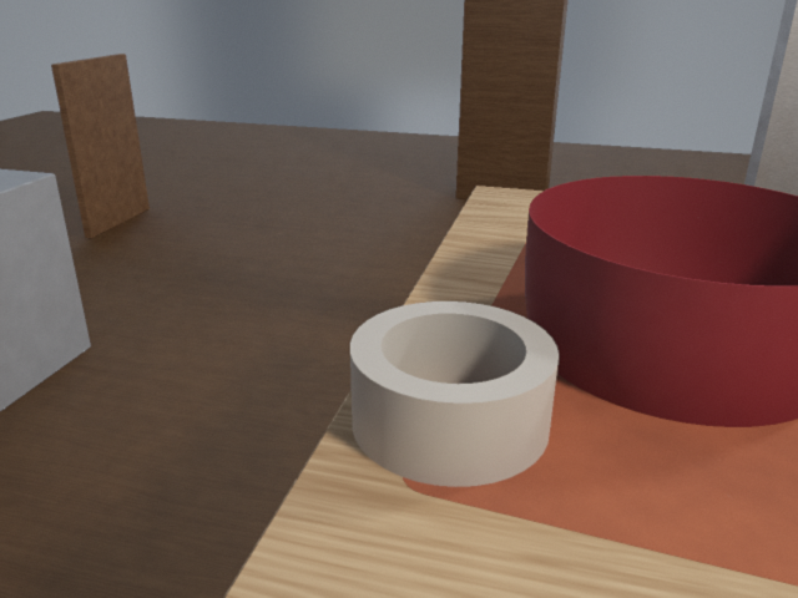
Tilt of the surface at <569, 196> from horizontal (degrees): 90
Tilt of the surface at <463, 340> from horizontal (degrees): 90
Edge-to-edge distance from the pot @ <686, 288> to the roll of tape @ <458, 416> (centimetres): 2.4
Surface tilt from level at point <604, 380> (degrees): 79
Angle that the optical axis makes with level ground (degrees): 25
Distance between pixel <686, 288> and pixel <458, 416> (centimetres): 13.3
